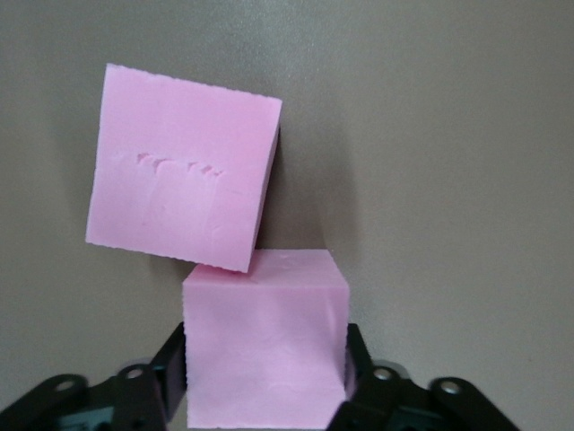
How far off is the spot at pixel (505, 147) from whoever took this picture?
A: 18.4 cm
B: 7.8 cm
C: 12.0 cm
A
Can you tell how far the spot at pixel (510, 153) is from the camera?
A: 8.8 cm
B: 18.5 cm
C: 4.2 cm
B
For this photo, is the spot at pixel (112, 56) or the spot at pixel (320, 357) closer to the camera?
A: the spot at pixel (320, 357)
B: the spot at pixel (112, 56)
A
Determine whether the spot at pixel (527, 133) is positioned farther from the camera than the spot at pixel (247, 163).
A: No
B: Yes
B
